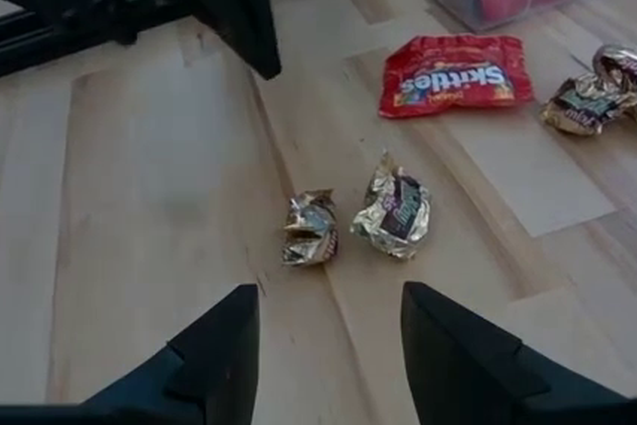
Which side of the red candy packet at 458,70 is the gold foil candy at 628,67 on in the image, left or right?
right
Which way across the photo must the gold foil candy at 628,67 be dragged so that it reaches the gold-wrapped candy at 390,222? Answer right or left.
left
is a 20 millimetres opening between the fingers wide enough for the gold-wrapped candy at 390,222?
no
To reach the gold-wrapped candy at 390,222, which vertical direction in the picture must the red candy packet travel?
down
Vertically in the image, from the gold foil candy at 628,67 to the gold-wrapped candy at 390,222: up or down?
down
